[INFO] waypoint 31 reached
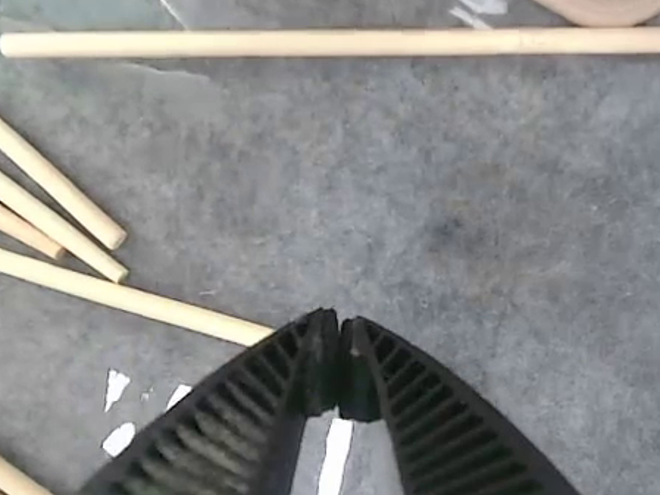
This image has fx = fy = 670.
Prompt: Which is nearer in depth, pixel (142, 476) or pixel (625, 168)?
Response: pixel (142, 476)

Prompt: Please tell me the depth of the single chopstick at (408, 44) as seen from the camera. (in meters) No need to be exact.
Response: 0.16 metres

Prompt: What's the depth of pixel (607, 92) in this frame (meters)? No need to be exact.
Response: 0.15 metres

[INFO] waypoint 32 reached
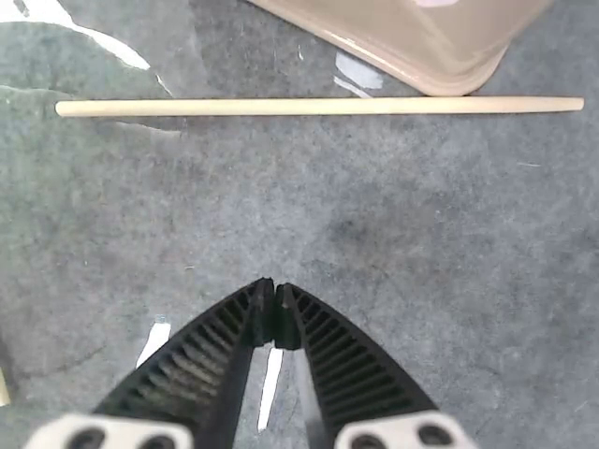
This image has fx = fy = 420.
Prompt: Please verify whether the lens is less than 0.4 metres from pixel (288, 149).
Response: yes

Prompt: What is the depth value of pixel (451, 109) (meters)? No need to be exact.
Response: 0.15 metres

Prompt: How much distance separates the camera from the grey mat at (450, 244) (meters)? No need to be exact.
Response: 0.16 metres

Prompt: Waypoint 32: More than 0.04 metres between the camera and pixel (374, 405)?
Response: yes

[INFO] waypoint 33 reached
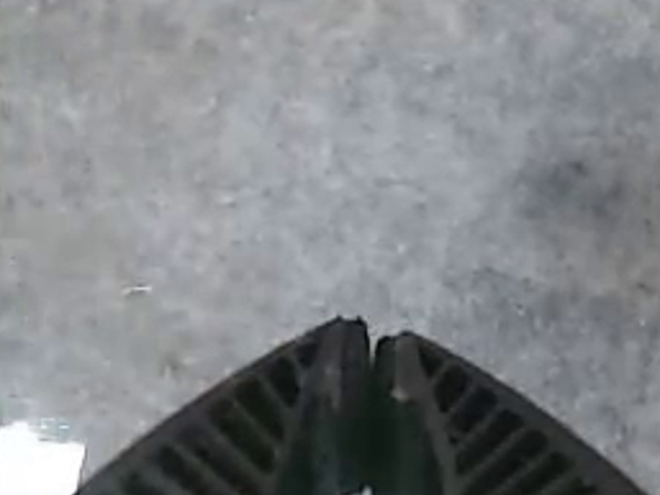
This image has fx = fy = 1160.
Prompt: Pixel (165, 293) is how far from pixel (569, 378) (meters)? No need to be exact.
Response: 0.06 metres

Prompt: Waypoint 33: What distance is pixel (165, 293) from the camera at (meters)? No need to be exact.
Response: 0.17 metres

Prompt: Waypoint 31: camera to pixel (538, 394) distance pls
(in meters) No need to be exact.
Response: 0.16 metres

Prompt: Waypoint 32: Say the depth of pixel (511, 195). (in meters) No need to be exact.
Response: 0.15 metres

